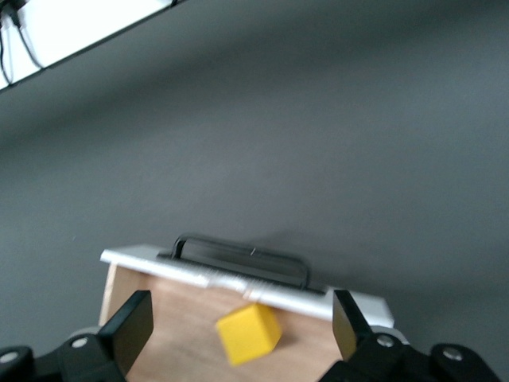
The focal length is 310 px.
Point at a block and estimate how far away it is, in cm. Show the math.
Position in the image: (250, 334)
Edges: (222, 343), (278, 321)
Size in the image = √((278 − 222)² + (343 − 321)²) = 60 px
Physical size ≈ 6.9 cm
Depth = focal length × physical size ÷ size in the image = 310 × 6.9 ÷ 60 = 35.6 cm
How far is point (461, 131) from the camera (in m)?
0.409
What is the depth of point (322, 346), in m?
0.348
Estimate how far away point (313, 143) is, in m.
0.460
